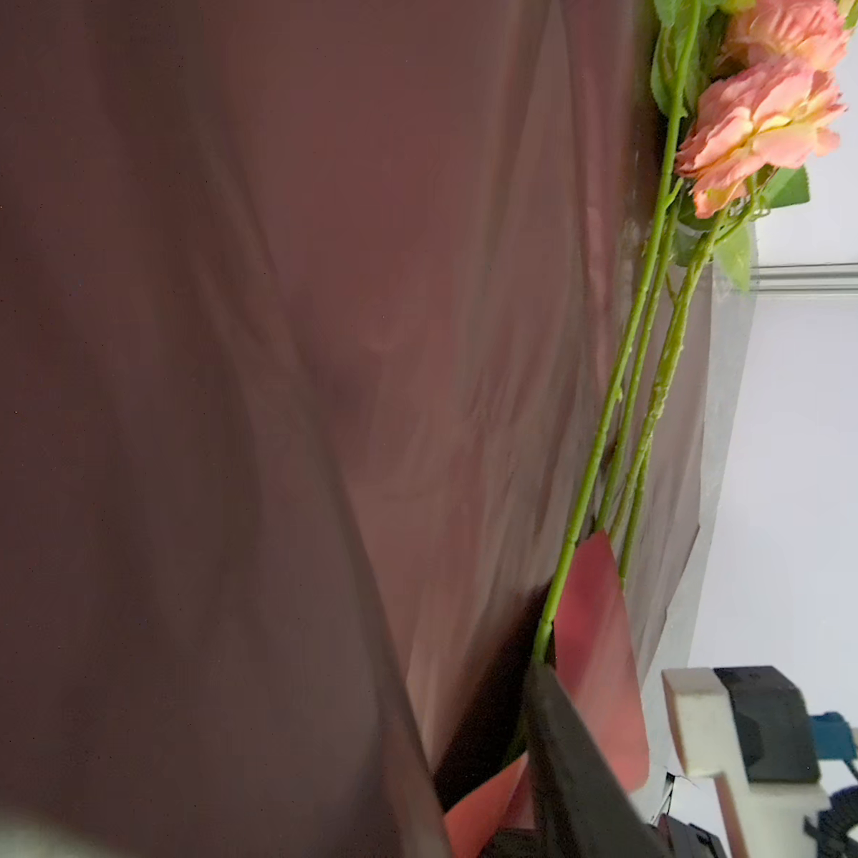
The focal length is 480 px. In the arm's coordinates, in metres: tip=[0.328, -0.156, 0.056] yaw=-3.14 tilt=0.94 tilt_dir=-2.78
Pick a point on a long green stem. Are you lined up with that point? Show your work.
Long green stem: pixel (692, 29)
Going straight down, the gripper lands at: (291, 619)
Offset right in the image: about 0.229 m
Offset up in the image: about 0.207 m
Image right, in the arm's axes = (cos(yaw), sin(yaw)) = (cos(-3.14), sin(-3.14)) = (-1.000, -0.002)
Image up, in the arm's axes = (-sin(yaw), cos(yaw)) = (0.002, -1.000)
Move = offset right * image right + offset up * image up = 0.229 * (-1.000, -0.002) + 0.207 * (0.002, -1.000) = (-0.229, -0.207) m
Target = tip + move = (0.328, -0.156) + (-0.229, -0.207) = (0.099, -0.363) m
Distance to move = sqrt((-0.229)^2 + (-0.207)^2) = 0.309 m
Lined up (within 0.02 m)? 0.309 >= 0.02, so no
